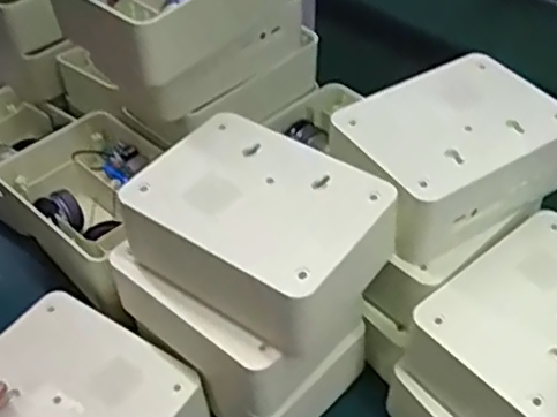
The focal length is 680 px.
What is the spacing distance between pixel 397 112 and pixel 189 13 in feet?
0.484

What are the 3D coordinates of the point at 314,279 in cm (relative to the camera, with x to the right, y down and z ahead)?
(1.9, 3.7, 35.6)

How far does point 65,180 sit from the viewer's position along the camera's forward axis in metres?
0.552

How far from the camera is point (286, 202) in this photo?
394mm

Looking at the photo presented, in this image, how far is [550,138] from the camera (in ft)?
1.404

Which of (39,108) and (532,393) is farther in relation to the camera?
(39,108)

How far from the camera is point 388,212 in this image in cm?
39.1

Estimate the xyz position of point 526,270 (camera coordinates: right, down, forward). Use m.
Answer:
(0.156, 0.039, 0.424)

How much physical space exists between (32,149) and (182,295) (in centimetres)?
21.1

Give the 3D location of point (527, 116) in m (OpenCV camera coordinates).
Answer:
(0.163, -0.060, 0.443)

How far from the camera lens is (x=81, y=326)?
0.473m

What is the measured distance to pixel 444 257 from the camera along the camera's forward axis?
1.425 feet

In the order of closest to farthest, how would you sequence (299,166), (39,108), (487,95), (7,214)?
(299,166) < (487,95) < (7,214) < (39,108)

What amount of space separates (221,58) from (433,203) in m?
0.188

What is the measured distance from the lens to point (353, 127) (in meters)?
0.442

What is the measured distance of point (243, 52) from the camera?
501mm

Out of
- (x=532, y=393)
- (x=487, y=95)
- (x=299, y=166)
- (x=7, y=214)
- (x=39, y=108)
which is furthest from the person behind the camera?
(x=39, y=108)

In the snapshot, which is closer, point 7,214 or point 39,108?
point 7,214

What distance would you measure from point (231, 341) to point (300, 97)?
0.855 ft

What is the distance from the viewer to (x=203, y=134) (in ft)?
1.453

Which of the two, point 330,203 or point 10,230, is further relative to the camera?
point 10,230

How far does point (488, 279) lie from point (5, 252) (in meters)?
0.414

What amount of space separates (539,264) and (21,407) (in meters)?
0.339
